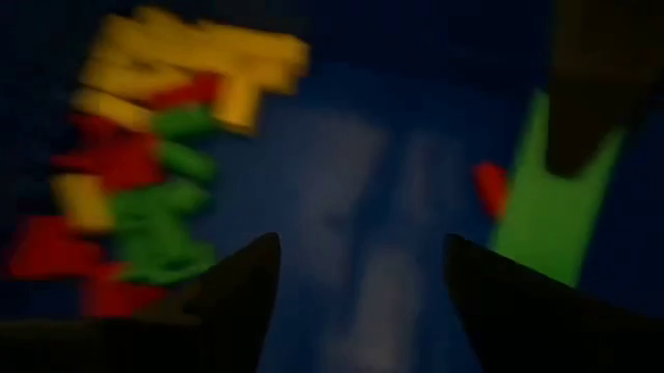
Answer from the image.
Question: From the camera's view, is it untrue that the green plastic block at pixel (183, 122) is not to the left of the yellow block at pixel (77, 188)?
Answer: no

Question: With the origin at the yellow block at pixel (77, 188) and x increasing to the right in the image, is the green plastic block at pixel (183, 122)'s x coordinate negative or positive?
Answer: positive

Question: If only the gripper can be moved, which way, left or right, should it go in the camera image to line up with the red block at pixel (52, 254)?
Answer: left

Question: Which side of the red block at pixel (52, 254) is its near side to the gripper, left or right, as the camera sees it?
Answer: right

